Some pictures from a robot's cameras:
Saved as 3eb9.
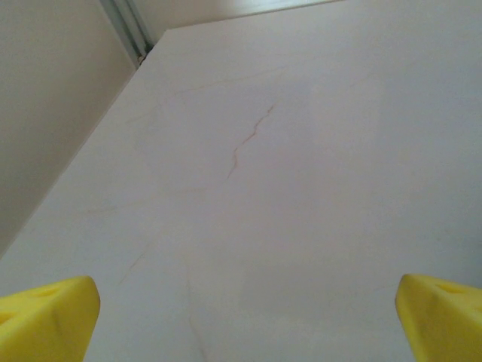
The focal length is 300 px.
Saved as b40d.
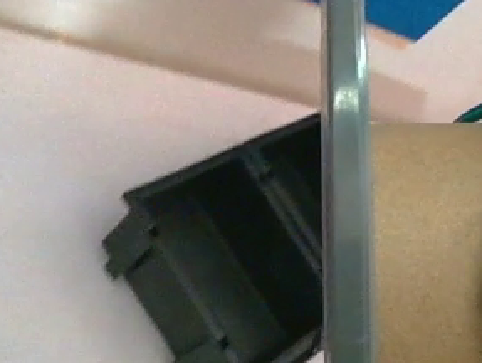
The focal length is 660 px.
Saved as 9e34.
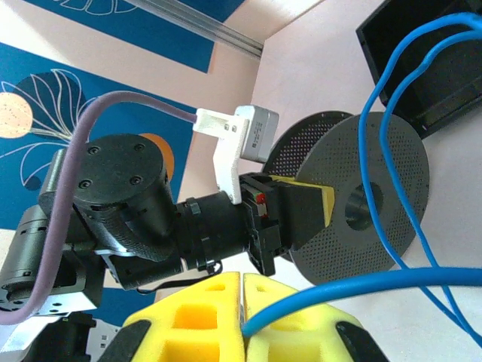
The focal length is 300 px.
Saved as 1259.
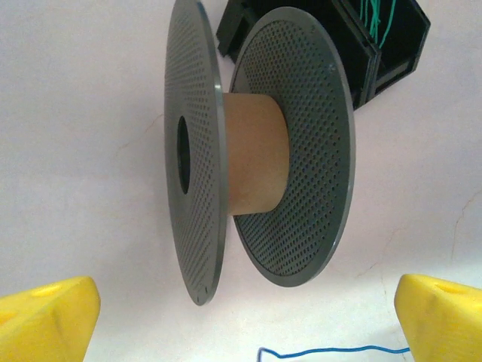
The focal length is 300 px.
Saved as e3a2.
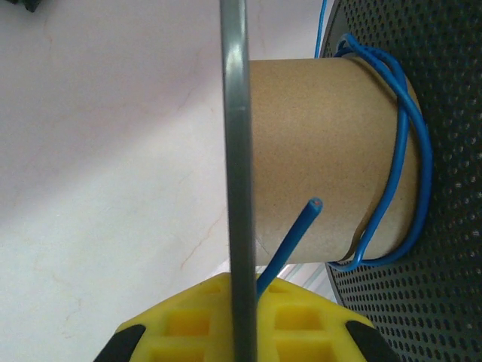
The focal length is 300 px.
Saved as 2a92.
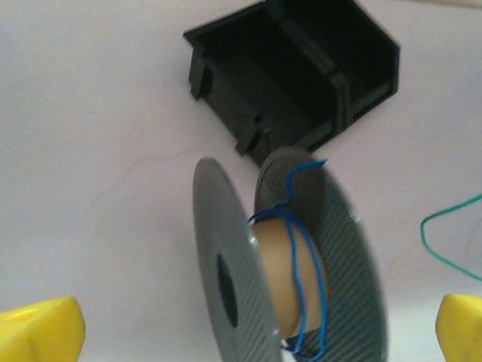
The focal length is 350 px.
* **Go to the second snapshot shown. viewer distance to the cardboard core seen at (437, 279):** 10.6 cm
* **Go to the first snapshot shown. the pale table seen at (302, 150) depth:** 24.1 cm
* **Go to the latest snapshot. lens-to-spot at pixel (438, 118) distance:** 52.4 cm
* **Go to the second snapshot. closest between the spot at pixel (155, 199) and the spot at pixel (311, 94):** the spot at pixel (155, 199)
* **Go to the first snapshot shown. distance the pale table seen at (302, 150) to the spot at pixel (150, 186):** 13.2 cm
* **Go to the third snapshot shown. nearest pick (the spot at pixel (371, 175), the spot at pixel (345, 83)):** the spot at pixel (371, 175)
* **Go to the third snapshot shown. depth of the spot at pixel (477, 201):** 31.3 cm
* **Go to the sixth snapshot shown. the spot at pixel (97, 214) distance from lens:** 35.9 cm
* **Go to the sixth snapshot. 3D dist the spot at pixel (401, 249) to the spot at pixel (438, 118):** 23.1 cm
